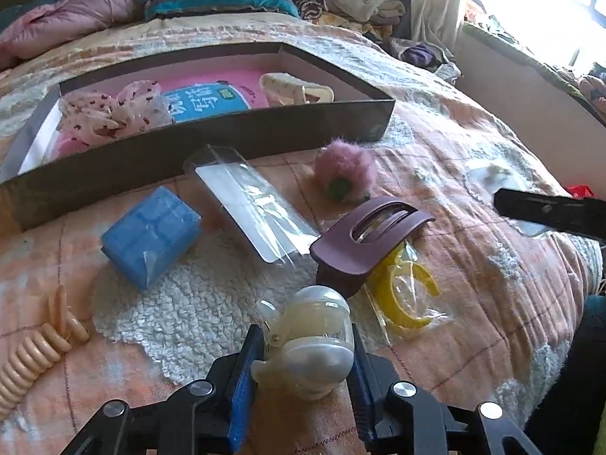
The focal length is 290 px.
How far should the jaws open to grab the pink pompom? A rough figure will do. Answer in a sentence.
The pink pompom measures 0.04 m across.
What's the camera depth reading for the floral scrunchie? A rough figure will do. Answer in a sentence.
The depth at the floral scrunchie is 0.17 m.
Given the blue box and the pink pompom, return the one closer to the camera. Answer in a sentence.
Between the blue box and the pink pompom, the one more in the foreground is the blue box.
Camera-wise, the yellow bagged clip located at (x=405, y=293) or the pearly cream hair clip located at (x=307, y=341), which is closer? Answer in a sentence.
Of the yellow bagged clip located at (x=405, y=293) and the pearly cream hair clip located at (x=307, y=341), the shallower in depth is the pearly cream hair clip.
